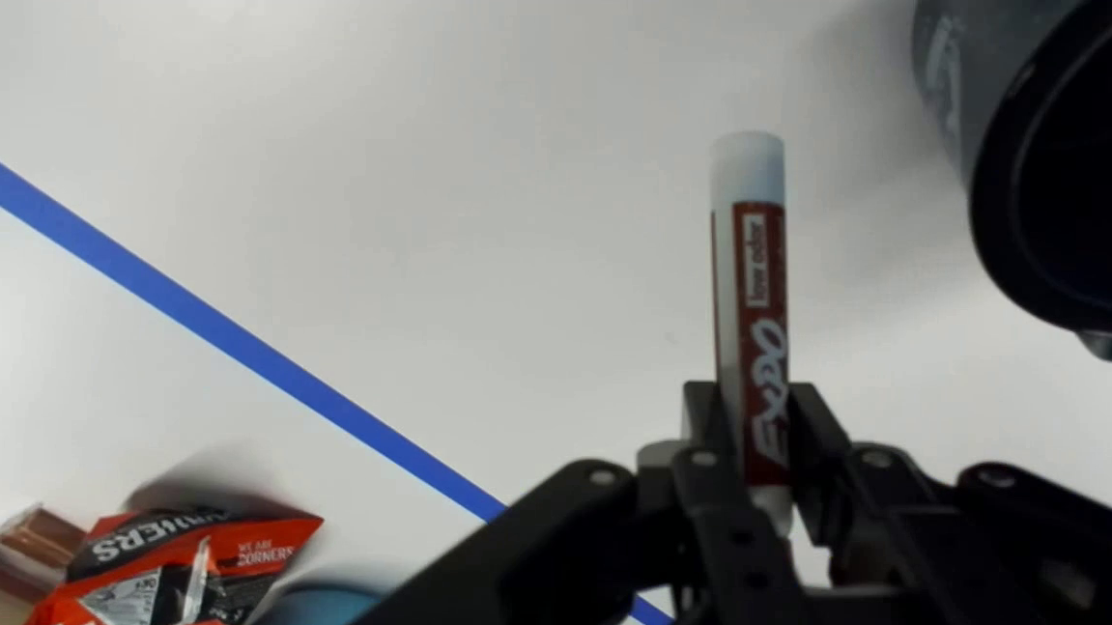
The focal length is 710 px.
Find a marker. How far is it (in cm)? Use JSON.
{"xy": [748, 153], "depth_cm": 15.2}
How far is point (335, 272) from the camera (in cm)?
31.2
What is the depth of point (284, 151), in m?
0.27
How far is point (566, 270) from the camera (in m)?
0.30
